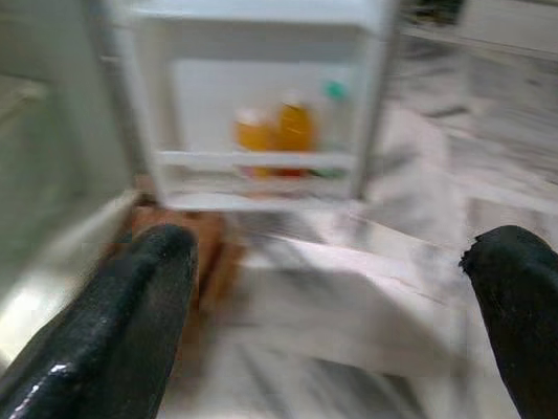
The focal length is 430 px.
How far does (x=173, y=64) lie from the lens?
65.2 cm

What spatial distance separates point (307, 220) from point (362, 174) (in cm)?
46.3

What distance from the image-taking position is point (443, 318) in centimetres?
97.6

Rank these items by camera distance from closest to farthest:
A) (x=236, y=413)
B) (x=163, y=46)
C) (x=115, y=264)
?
(x=115, y=264), (x=163, y=46), (x=236, y=413)

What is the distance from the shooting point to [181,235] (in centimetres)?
9.4

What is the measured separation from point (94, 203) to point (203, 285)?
283 millimetres

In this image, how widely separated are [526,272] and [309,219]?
1.114 metres

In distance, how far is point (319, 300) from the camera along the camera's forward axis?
99.9 centimetres

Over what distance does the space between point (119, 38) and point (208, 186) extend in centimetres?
29.1

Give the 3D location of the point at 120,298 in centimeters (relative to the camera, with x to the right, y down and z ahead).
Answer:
(-2.5, 1.4, 6.7)

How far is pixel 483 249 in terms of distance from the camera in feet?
0.303

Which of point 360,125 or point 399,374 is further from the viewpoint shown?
point 399,374

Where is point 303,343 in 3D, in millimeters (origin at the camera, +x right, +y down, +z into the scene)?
(53, 292, 925)

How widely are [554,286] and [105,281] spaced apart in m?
0.075

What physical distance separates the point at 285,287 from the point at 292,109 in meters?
0.485

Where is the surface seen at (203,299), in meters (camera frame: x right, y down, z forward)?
(-0.165, 0.196, 0.939)

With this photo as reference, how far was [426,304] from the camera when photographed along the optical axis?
100.2cm

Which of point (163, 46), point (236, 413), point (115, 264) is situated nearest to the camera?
point (115, 264)

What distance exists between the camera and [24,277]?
0.712 metres

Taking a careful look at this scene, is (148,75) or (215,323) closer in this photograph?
(148,75)

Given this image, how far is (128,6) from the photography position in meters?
0.600

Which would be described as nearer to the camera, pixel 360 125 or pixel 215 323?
pixel 360 125

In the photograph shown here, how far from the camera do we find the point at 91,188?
0.882 metres
